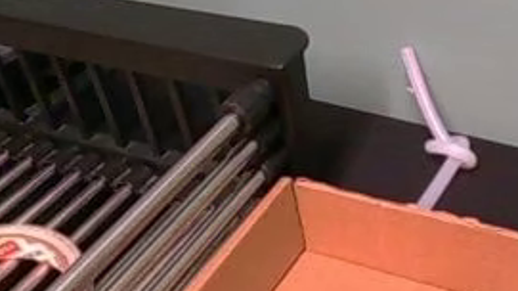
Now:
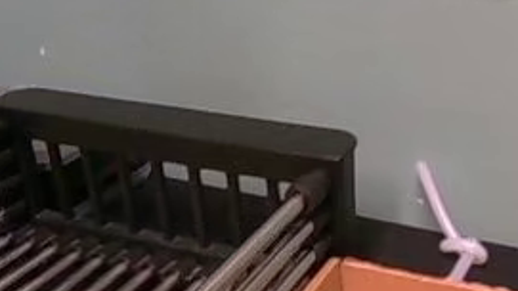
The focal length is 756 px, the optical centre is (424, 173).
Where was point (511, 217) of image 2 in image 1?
[509, 112]
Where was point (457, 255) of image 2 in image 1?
[443, 158]
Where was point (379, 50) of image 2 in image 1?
out of view
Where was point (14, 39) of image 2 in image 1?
out of view
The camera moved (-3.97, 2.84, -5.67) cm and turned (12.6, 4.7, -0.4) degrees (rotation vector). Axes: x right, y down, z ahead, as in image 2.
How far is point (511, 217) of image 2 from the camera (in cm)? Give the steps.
Match in image 1: (509, 112)
Lens distortion: small
Without the rotation = (509, 112) rotated by (-12.6, -4.7, 0.4) degrees = (447, 279)
Parallax in x = 447 − 511 = -64 px
Pixels from centre = 447 − 424 = 23 px
Depth = (focal length × move right − pixels from centre × move ahead) / parallax = (756 × (-3.97) − 23 × (-5.67)) / (-64) = (-3001.32 − (-130.41)) / (-64) = -2870.91 / (-64) = 44.9 cm
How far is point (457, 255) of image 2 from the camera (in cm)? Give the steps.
Match in image 1: (443, 158)
Lens distortion: small
Without the rotation = (443, 158) rotated by (-12.6, -4.7, 0.4) degrees = (380, 326)
Parallax in x = 380 − 457 = -77 px
Pixels from centre = 380 − 424 = -44 px
Depth = (focal length × move right − pixels from centre × move ahead) / parallax = (756 × (-3.97) − (-44) × (-5.67)) / (-77) = (-3001.32 − 249.48) / (-77) = -3250.8 / (-77) = 42.2 cm
